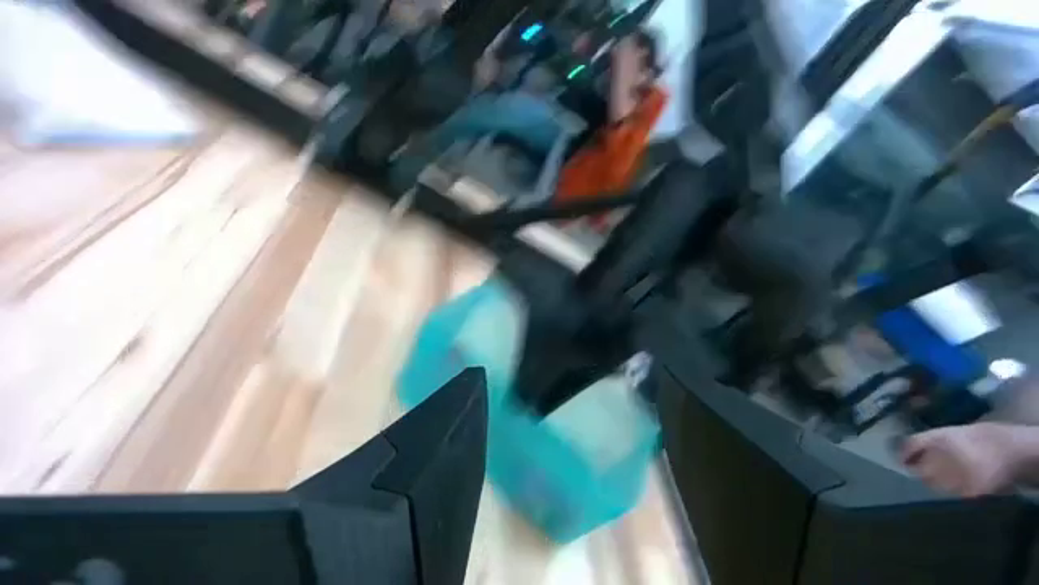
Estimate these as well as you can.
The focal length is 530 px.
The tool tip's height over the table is 20.9 cm.
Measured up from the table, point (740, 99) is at 28.6 cm.
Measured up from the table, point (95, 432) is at 0.0 cm.
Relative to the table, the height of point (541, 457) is 5.0 cm.
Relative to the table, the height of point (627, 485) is 6.5 cm.
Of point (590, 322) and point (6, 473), point (6, 473) is lower.
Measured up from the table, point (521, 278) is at 14.0 cm.
